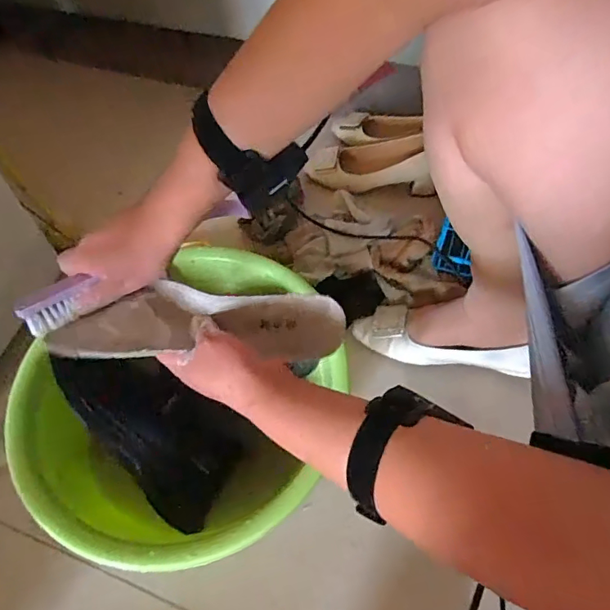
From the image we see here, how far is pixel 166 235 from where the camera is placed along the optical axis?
395 mm

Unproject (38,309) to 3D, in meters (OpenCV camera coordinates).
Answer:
(-0.230, 0.004, 0.414)

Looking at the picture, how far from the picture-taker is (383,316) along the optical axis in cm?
68.0

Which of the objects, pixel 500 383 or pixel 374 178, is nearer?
pixel 500 383

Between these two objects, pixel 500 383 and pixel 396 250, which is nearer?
pixel 500 383

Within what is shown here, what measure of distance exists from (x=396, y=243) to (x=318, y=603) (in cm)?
48.0

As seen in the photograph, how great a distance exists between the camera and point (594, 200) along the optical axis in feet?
1.003

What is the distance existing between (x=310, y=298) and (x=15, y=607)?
49.9 centimetres

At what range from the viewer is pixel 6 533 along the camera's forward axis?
1.950ft

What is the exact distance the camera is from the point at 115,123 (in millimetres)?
1436

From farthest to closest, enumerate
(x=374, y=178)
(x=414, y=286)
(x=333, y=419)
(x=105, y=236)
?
(x=374, y=178) → (x=414, y=286) → (x=105, y=236) → (x=333, y=419)

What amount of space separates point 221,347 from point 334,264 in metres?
0.398

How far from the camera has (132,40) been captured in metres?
1.046

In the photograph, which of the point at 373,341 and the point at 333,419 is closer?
the point at 333,419

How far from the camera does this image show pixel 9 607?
0.546 meters

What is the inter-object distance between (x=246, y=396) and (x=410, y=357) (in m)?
0.348

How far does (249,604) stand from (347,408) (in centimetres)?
34.0

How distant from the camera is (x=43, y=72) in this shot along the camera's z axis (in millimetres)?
1313

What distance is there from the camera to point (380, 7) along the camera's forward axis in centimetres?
27.6

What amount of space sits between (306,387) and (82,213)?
1415mm

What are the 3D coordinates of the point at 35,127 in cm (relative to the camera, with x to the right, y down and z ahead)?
(-77.8, -51.3, 138.8)

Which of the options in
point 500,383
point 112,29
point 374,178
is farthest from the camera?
point 112,29

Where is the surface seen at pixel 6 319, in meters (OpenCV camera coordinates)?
(-0.396, 0.019, 0.637)
